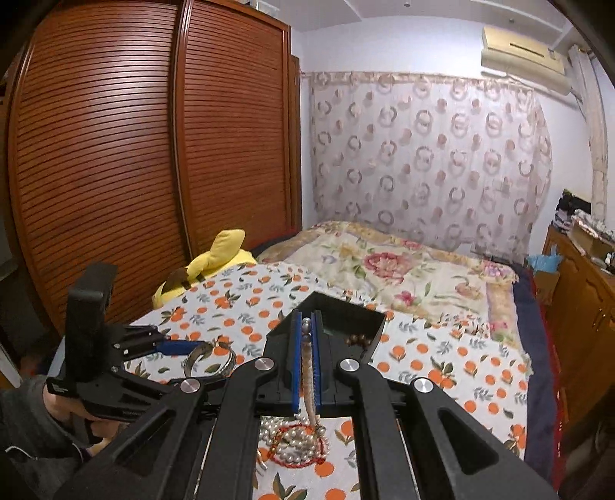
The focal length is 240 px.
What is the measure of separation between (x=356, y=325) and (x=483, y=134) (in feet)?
6.64

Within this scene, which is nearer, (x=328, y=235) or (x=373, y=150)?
(x=328, y=235)

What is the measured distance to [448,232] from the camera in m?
1.84

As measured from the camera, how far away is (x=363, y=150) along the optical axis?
1.98 meters

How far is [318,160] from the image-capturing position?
7.426 ft

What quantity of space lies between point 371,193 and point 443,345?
197.5 cm

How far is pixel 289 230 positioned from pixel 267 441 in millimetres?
1401

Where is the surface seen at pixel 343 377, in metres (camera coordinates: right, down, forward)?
(0.013, 0.042, 0.076)

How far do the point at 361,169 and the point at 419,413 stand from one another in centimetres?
225.7

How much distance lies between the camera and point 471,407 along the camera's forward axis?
21.8 cm

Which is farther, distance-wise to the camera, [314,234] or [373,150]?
[373,150]

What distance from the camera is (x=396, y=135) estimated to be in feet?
5.80

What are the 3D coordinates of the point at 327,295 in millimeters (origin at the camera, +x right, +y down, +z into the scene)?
(35, 59, 382)

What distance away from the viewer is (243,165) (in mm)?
1078

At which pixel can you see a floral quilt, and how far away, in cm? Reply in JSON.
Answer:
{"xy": [404, 269], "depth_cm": 113.0}

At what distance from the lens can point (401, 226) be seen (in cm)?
206.9

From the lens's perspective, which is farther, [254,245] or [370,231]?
[370,231]

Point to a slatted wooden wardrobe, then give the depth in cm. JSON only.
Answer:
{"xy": [115, 154], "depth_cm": 56.9}

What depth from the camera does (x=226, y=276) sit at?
1.806ft
